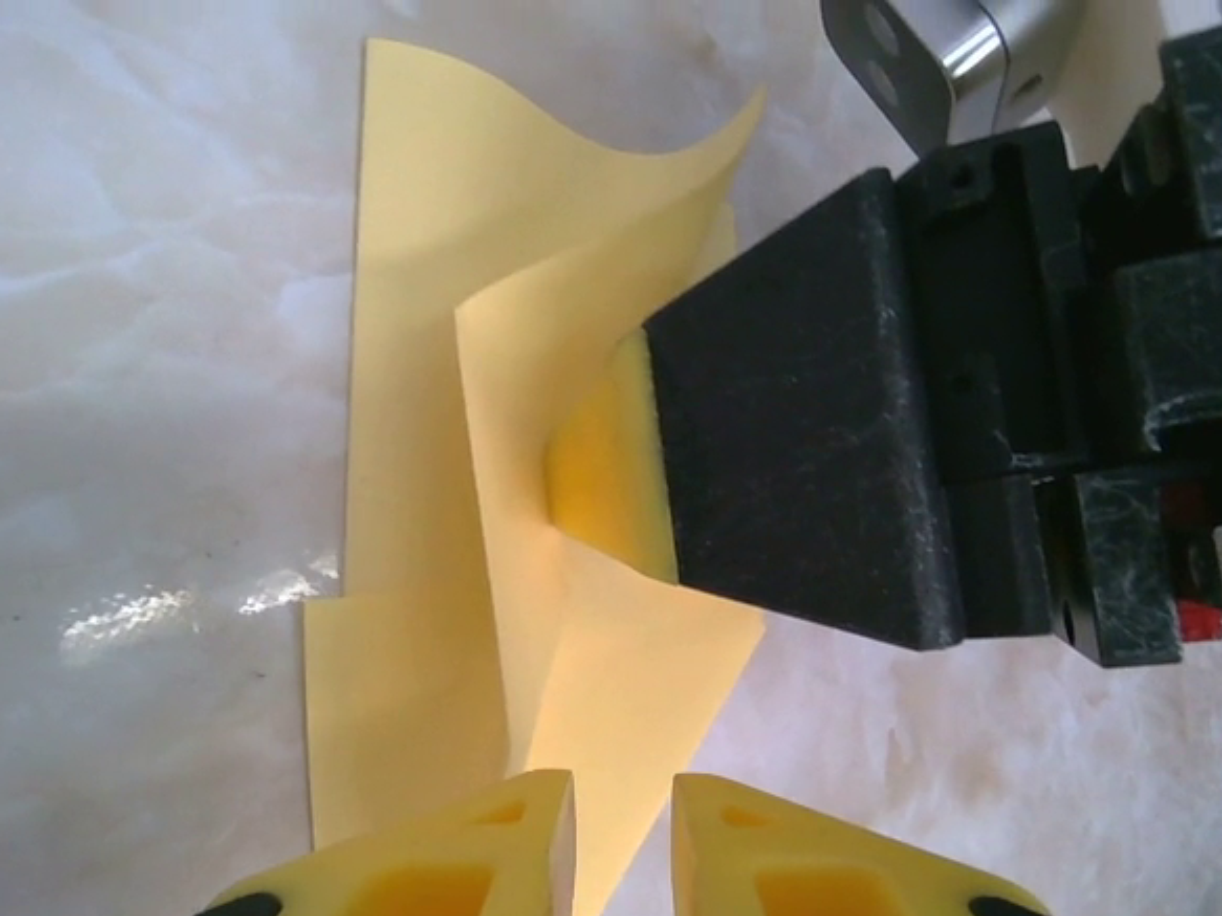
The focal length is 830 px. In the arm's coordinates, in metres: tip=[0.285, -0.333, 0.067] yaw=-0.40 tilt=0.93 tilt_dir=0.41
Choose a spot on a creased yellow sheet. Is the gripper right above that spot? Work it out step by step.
Creased yellow sheet: pixel (487, 648)
Spot straight below the gripper: (404, 763)
Offset right in the picture ~ 0.015 m
Offset up in the picture ~ 0.018 m
Picture right, in the arm's axes = (cos(yaw), sin(yaw)) = (cos(-0.40), sin(-0.40)) = (0.921, -0.389)
Picture up, in the arm's axes = (-sin(yaw), cos(yaw)) = (0.389, 0.921)
Move = offset right * picture right + offset up * picture up = 0.015 * (0.921, -0.389) + 0.018 * (0.389, 0.921) = (0.021, 0.011) m
New position = tip + move = (0.285, -0.333) + (0.021, 0.011) = (0.306, -0.322) m
Length of the move = sqrt(0.021**2 + 0.011**2) = 0.024 m
Lined up (within 0.02 m)? 0.024 >= 0.02, so no
